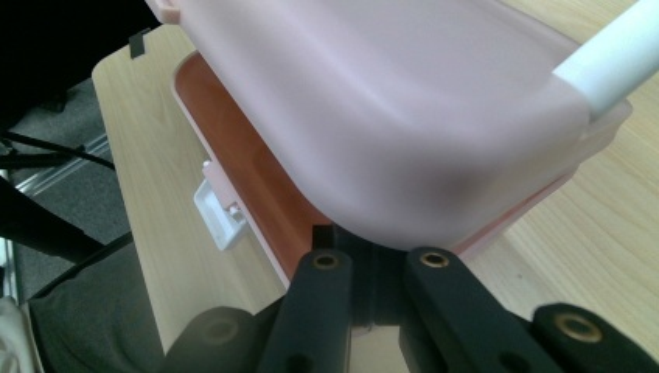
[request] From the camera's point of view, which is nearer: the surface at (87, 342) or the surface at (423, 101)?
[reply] the surface at (423, 101)
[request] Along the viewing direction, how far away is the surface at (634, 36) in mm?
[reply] 80 millimeters
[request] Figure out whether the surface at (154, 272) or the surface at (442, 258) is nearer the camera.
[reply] the surface at (442, 258)
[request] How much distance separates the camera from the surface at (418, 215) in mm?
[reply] 79 millimeters
